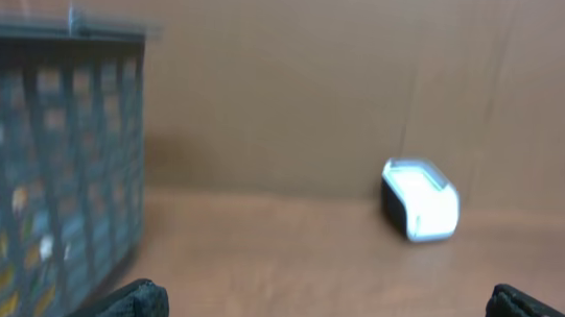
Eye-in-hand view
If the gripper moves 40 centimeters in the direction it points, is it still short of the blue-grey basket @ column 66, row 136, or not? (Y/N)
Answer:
N
